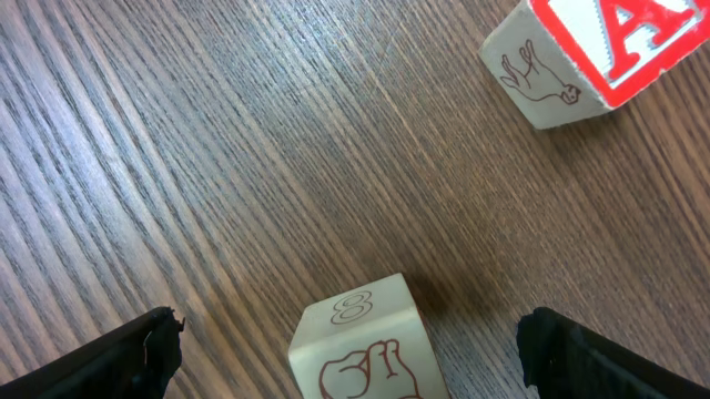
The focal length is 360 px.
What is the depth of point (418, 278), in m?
0.10
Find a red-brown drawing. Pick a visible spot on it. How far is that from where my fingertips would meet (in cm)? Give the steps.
Where the fingertips would meet: at (352, 327), depth ≈ 9.5 cm
Red-brown drawing: at (371, 375), depth ≈ 7.4 cm
Forward = object depth - fingertip depth = 7.4 - 9.5 = -2.1 cm
Right of the fingertips ≈ 0.4 cm
Down from the fingertips ≈ 0.3 cm
Distance = √(forward² + right² + down²) = √((-2.1)² + 0.4² + 0.3²) = 2.2 cm
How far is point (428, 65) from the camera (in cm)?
10.2
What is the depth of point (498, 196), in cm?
10.4
